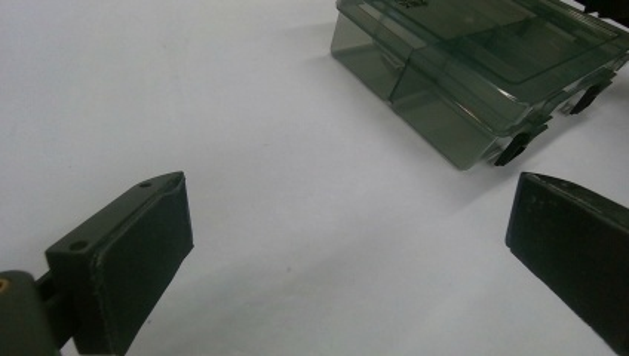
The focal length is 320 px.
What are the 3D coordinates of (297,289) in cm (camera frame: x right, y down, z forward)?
(-0.7, 4.4, 12.8)

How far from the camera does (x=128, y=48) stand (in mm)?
197

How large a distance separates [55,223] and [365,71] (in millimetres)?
185

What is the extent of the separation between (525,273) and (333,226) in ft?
0.318

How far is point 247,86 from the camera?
198 mm

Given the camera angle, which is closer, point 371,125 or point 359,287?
point 359,287

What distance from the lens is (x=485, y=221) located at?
0.170 meters

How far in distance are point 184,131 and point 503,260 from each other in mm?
172

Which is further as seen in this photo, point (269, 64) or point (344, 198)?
point (269, 64)

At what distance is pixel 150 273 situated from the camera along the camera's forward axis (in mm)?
71

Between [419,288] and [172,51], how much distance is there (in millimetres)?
198

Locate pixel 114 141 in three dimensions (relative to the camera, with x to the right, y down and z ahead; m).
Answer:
(-0.095, -0.018, 0.153)

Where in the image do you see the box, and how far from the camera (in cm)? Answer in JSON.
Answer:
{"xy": [476, 67], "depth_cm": 16.5}

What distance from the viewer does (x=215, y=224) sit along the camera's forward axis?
5.43 inches

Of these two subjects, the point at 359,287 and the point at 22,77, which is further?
the point at 22,77

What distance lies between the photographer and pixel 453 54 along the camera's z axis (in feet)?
0.560

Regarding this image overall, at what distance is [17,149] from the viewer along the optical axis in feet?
0.460

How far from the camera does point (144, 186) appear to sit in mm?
80
